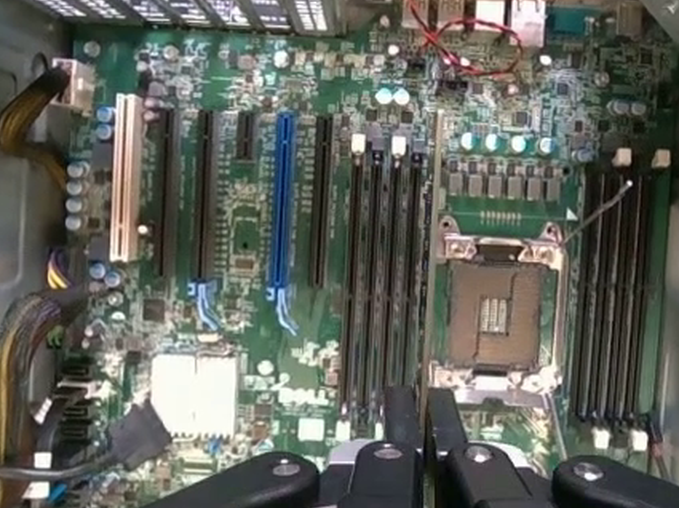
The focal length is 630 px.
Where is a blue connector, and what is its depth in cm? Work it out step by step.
Location: (277, 291)
Edges: (281, 112), (281, 325)
Apparent span = 325 - 112 = 213 px
Real span ~ 10.8 cm
Depth = focal length * real span / apparent span = 630 * 10.8 / 213 = 31.9 cm
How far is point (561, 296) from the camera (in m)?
0.336
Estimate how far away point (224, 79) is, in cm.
32.8
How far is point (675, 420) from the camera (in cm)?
32.6
